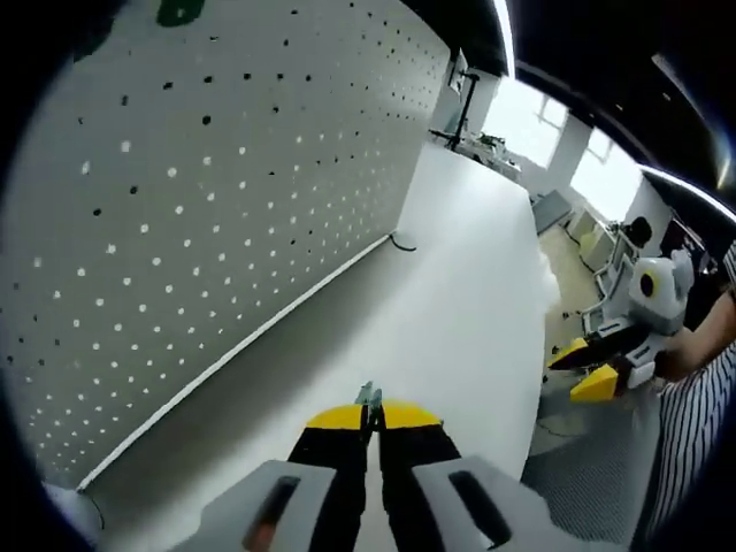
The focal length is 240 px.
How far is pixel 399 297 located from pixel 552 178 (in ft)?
16.939

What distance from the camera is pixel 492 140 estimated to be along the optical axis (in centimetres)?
278.6

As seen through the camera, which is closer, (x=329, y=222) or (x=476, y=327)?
(x=329, y=222)

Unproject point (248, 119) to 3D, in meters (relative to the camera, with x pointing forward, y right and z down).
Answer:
(0.113, -0.076, -0.107)

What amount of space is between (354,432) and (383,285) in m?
0.297

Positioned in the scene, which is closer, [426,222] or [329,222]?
[329,222]

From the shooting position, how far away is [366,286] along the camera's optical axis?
35.6 centimetres

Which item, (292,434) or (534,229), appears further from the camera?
(534,229)

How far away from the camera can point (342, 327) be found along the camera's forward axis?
29.9cm

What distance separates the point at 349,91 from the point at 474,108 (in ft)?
17.052

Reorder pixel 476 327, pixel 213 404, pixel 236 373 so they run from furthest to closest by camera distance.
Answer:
pixel 476 327, pixel 236 373, pixel 213 404

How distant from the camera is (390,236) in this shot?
0.467m

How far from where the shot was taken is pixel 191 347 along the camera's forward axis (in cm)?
17.4

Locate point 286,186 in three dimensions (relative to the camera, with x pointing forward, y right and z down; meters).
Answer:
(0.183, -0.068, -0.084)

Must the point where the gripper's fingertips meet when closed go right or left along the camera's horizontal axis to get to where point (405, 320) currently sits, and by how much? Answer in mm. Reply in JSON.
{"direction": "right", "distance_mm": 52}

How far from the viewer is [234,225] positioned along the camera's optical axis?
0.159 m

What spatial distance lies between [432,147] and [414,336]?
1545 mm

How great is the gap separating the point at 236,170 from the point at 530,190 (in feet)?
17.235

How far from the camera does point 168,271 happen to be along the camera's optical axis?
0.124 metres

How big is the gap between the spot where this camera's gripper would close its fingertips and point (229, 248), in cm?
14.0

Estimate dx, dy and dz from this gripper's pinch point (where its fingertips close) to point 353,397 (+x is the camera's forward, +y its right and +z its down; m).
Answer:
(0.114, -0.013, 0.065)

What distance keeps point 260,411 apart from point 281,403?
2.4 centimetres

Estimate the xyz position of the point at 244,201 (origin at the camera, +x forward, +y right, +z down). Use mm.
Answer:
(154, -91, -63)

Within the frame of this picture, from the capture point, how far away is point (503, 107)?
321.4 cm

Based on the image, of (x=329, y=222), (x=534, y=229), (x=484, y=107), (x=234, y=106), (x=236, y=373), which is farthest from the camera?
(x=484, y=107)

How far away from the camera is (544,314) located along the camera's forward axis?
408 mm

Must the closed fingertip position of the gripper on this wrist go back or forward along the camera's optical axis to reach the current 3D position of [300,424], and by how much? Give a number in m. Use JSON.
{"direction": "forward", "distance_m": 0.081}
